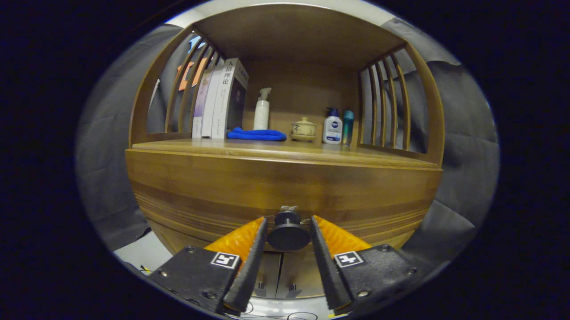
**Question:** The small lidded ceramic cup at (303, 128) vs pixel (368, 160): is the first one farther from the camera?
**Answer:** Yes.

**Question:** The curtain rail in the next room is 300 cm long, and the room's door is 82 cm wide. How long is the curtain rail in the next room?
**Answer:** The curtain rail in the next room is 300 cm long.

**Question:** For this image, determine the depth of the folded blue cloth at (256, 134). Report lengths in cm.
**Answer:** About 32.7 centimetres.

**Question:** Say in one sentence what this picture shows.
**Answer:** A gripper with orange and black fingers is in front of a wooden cabinet that has bottles, a small jar, a blue cloth and some books or boxes on its open shelf.

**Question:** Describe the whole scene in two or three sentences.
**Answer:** A fisheye view shows a wooden cabinet with slatted sides, with grey fabric hanging around it. On its open shelf are upright books or boxes, a blue cloth, a small pale jar and several bottles. Below the shelf is a wide wooden front with a dark round knob, and two gripper fingers reach in from the bottom of the picture.

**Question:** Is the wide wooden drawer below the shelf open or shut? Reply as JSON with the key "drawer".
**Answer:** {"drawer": "shut"}

